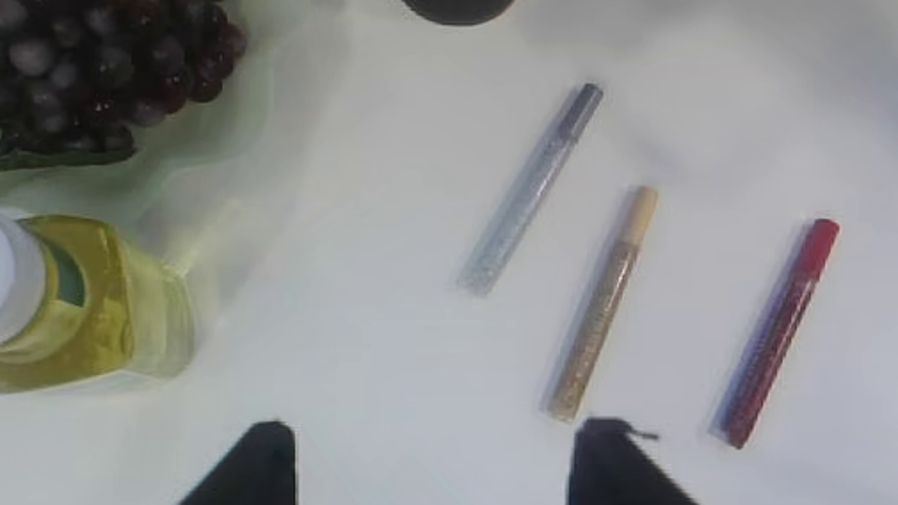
Sideways adjustment for the bottle at (27, 299)? Use millimeters. A rough figure will do.

112 millimetres to the left

Is the gripper going to be short of the bottle at (27, 299) even after moving 100 millimetres in the direction it points? Answer yes or no.

yes

